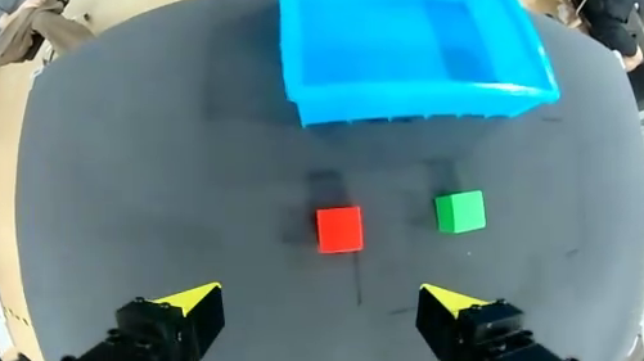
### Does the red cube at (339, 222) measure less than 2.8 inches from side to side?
Yes

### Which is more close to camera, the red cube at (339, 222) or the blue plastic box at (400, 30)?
The red cube

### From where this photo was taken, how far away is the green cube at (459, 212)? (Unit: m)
0.182 meters

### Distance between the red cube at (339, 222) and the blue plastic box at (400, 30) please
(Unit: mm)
194 millimeters

